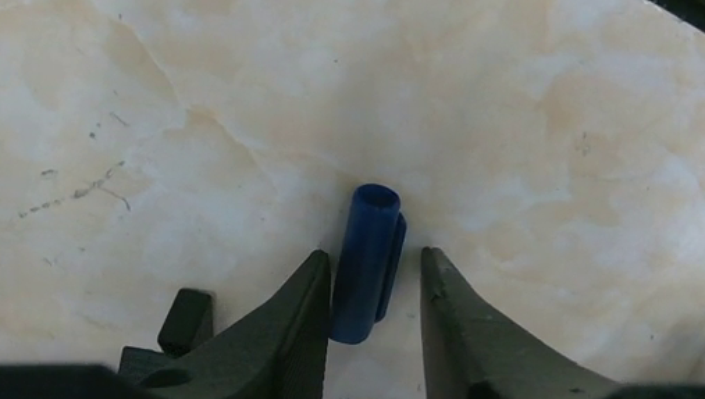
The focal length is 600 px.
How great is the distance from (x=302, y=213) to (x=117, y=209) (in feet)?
0.14

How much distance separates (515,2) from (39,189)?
115 millimetres

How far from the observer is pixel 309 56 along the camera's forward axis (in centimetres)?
12.3

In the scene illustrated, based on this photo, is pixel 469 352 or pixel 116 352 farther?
pixel 116 352

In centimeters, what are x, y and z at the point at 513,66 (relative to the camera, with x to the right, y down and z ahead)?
(3.3, -2.7, 12.2)

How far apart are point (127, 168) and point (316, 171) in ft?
0.14

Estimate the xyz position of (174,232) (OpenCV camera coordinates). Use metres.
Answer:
(-0.043, 0.008, 0.149)

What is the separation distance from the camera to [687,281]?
0.15 metres

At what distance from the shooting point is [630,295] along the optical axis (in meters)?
0.15

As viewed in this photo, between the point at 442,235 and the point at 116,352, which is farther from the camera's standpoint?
the point at 116,352

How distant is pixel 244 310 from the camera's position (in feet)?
0.53

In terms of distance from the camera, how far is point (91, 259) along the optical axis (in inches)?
6.08

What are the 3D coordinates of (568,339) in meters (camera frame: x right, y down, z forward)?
(0.059, 0.039, 0.164)

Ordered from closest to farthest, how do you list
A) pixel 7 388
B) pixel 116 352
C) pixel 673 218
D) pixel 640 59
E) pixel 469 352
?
pixel 7 388, pixel 469 352, pixel 640 59, pixel 673 218, pixel 116 352

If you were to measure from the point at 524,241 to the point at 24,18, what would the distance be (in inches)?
4.73

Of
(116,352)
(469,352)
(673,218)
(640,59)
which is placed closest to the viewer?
(469,352)

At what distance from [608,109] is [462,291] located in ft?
0.17

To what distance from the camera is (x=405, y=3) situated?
0.380ft

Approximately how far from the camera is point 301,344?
0.332ft

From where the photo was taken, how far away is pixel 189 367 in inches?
3.24

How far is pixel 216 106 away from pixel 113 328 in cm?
7.7

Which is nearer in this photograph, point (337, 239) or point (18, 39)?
point (18, 39)

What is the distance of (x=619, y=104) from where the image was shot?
12.5cm
